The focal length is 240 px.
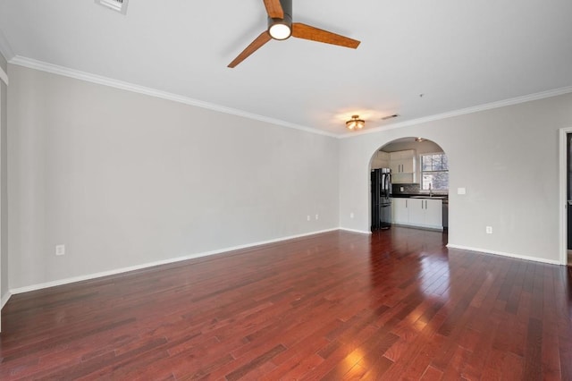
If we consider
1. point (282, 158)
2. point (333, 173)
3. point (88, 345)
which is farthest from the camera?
point (333, 173)

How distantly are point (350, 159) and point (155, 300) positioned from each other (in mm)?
5432

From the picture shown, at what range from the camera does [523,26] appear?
84.5 inches

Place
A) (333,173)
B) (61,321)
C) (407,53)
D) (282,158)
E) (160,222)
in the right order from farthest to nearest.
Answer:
(333,173) > (282,158) > (160,222) > (407,53) > (61,321)

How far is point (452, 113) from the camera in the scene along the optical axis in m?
4.60

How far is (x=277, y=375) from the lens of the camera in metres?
1.53

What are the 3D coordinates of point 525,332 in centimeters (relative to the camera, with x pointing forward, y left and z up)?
(198, -202, -119)

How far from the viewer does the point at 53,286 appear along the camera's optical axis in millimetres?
2859

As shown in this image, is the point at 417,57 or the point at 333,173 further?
the point at 333,173

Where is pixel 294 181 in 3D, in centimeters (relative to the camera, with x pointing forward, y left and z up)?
(559, -20, 22)

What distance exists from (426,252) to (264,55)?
4198 millimetres

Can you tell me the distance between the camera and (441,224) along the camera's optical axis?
6453 mm

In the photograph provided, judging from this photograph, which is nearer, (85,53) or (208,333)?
(208,333)

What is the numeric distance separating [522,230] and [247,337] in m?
4.77

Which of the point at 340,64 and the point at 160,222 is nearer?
the point at 340,64

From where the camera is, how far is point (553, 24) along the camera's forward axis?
83.5 inches

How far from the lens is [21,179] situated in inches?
107

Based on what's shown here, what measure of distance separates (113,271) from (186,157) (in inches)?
75.9

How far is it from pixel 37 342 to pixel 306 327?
7.08ft

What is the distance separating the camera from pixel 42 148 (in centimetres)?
283

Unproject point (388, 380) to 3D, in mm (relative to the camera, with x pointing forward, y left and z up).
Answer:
(1490, -648, -1203)

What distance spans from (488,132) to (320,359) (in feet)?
15.9

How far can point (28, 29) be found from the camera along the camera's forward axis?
2201 millimetres
